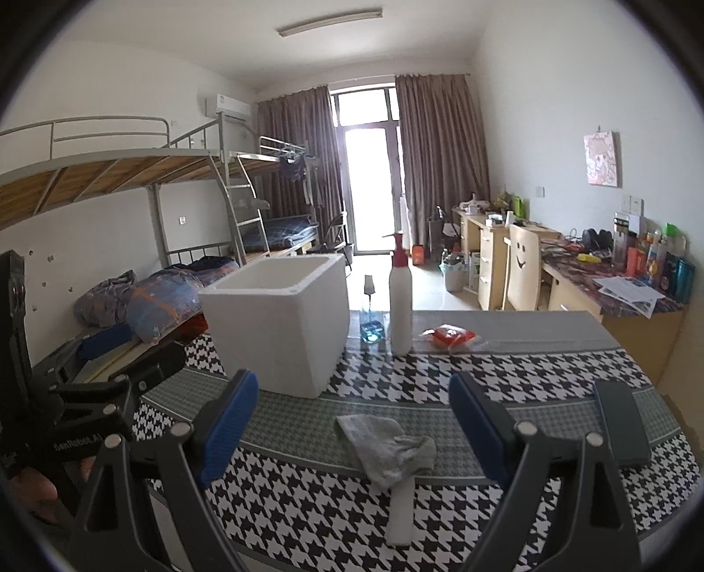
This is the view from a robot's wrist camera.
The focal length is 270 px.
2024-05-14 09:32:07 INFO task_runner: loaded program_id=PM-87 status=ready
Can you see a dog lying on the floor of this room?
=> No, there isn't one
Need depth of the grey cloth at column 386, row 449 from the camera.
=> About 0.25 metres.
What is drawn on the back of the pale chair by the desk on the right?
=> A smiley face
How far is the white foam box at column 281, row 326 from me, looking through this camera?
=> About 0.32 metres.
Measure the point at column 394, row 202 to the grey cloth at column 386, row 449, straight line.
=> About 3.89 metres.
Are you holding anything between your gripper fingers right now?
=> Your gripper is open and isn't holding anything.
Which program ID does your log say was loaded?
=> The log says program PM-87 was loaded.
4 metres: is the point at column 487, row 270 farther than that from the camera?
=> No.
